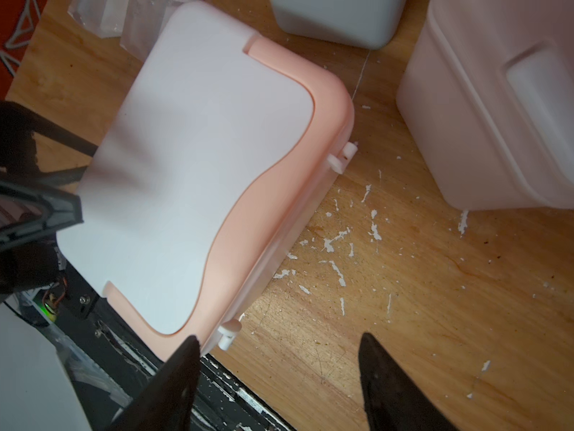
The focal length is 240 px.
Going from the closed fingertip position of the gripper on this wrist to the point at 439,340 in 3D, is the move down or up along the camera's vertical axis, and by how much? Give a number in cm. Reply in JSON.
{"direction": "down", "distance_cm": 7.6}

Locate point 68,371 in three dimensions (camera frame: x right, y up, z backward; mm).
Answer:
(-336, -222, -365)

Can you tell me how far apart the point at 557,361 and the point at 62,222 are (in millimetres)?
423

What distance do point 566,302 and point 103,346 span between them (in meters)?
0.565

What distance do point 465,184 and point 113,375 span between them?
1.619 ft

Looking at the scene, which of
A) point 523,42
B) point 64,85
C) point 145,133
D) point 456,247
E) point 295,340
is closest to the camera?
point 523,42

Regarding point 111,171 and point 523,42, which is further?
point 111,171

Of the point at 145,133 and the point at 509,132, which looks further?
the point at 145,133

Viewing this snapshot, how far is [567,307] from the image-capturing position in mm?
243

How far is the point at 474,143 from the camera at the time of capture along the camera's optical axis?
0.175m

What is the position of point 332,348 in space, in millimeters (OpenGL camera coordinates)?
(53, -145, -287)

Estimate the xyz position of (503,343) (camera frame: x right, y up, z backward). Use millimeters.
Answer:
(220, -121, -253)

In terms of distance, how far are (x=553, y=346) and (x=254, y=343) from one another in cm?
31.0

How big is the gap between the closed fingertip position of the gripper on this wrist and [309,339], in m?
0.218

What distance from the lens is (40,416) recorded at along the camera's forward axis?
37.4cm

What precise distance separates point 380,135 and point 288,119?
18.5 cm

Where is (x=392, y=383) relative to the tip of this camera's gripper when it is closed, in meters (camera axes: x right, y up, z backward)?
(0.032, 0.004, 0.025)

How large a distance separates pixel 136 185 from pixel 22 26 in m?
0.577

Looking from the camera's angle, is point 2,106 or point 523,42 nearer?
point 523,42

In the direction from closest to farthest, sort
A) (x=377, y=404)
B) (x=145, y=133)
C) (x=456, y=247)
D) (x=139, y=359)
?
(x=377, y=404)
(x=145, y=133)
(x=456, y=247)
(x=139, y=359)

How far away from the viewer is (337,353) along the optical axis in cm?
28.6

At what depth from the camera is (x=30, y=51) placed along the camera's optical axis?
1.372 ft

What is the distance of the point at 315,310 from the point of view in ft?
0.961

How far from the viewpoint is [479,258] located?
260mm

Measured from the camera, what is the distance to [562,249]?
0.807 ft

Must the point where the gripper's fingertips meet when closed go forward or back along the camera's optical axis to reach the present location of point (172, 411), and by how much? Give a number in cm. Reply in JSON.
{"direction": "back", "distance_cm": 2.3}

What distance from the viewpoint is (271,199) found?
0.463 feet
